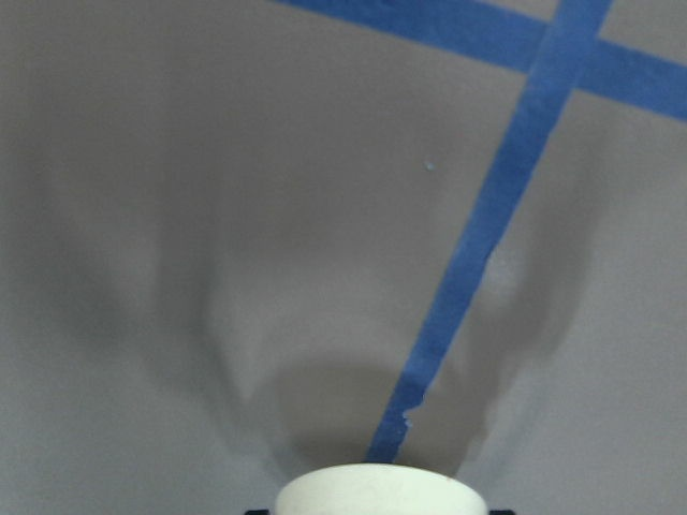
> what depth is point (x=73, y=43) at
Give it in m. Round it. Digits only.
0.10
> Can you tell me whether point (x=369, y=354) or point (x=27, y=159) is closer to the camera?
point (x=27, y=159)
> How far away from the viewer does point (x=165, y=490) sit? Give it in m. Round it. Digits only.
0.17
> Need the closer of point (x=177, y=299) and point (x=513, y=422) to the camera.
point (x=177, y=299)
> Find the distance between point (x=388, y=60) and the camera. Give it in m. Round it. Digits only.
0.10
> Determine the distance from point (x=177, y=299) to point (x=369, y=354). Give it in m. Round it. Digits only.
0.05
